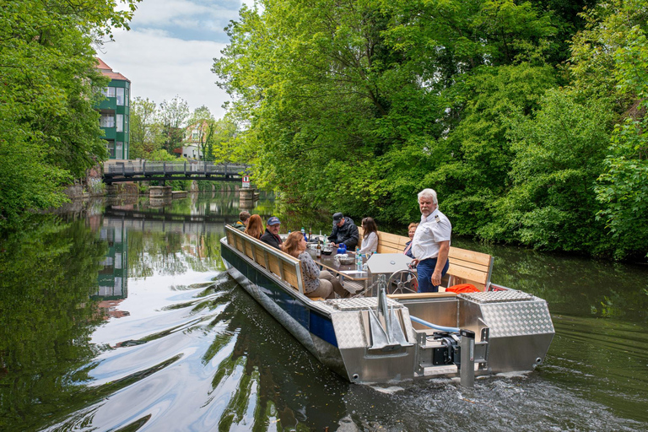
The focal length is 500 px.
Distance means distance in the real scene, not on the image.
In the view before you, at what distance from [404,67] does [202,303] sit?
590 inches

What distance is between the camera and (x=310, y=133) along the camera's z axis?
2027cm

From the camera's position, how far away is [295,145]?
20594mm

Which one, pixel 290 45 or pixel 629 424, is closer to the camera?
pixel 629 424

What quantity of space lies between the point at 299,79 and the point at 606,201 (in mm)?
12173

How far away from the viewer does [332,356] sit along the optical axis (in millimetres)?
4875

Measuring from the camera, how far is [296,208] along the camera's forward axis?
3588 centimetres

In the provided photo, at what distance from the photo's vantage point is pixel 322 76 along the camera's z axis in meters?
20.4

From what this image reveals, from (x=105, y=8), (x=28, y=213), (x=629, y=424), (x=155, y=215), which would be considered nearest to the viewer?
(x=629, y=424)

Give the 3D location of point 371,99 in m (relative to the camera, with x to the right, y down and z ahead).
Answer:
(1.99, -4.84, 21.00)

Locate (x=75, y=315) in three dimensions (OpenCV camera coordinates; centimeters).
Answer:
(-373, 149, 755)

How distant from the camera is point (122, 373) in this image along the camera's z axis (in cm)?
518

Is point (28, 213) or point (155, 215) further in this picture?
point (155, 215)

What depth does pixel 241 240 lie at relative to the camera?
9477 mm

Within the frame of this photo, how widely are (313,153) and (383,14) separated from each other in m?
6.20

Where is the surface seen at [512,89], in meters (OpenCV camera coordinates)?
(6.50, -4.35, 17.33)

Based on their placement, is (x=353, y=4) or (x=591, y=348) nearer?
(x=591, y=348)

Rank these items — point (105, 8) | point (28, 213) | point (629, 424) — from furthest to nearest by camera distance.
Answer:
1. point (28, 213)
2. point (105, 8)
3. point (629, 424)

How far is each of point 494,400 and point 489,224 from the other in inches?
542

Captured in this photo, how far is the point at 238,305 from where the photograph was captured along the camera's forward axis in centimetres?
842

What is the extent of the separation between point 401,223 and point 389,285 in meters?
18.5

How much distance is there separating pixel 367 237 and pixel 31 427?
19.2 feet

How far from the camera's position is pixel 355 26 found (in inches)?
830
